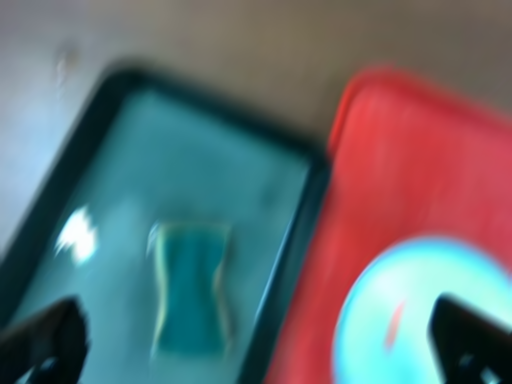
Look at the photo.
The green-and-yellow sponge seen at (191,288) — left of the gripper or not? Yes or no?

Yes

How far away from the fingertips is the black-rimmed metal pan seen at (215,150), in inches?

About 8.4 inches

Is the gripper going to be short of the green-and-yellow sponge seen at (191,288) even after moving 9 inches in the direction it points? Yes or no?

No

